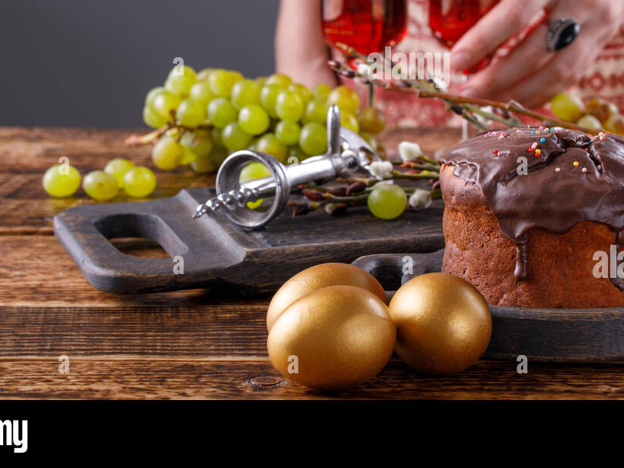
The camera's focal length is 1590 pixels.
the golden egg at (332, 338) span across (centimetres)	4
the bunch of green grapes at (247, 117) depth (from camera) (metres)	0.96
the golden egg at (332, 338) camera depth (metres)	0.64
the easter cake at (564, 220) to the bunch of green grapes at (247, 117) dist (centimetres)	33
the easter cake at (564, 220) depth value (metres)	0.68
